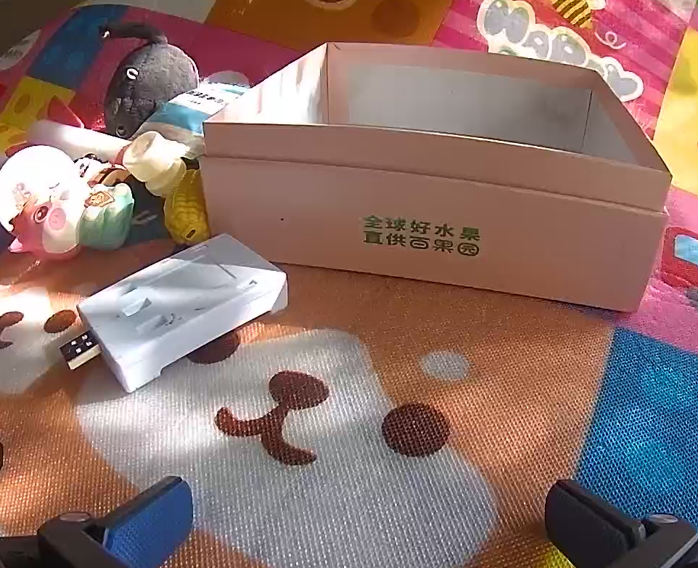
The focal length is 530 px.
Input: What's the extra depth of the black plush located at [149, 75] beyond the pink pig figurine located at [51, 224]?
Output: From the camera, the black plush located at [149, 75] is more distant than the pink pig figurine located at [51, 224] by 4.6 inches.
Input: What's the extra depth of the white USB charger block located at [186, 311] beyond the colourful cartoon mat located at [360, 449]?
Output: From the camera, the white USB charger block located at [186, 311] is more distant than the colourful cartoon mat located at [360, 449] by 1.3 inches.
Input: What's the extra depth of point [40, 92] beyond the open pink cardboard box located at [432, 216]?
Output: From the camera, point [40, 92] is more distant than the open pink cardboard box located at [432, 216] by 9.8 inches.
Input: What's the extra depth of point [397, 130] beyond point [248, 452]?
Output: From the camera, point [397, 130] is more distant than point [248, 452] by 1.4 inches.
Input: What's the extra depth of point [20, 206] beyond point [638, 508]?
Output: From the camera, point [20, 206] is more distant than point [638, 508] by 5.3 inches.
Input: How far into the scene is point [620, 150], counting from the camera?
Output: Measured from the camera, point [620, 150] is 10.1 inches away.
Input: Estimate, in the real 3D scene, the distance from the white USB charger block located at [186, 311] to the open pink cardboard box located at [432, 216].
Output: Taking depth into account, the white USB charger block located at [186, 311] and the open pink cardboard box located at [432, 216] are 4.1 inches apart.
